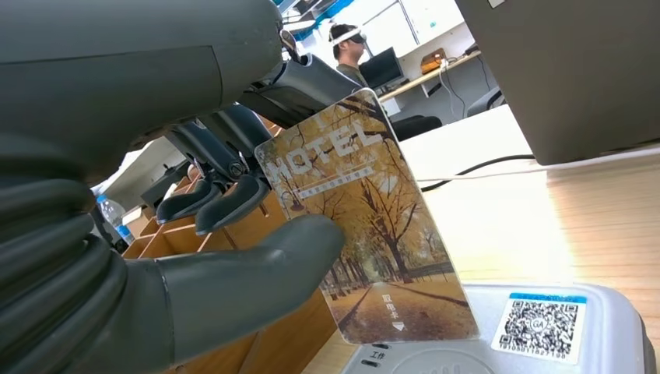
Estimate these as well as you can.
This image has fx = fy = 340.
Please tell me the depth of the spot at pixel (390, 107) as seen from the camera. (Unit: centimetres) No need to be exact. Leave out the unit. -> 320
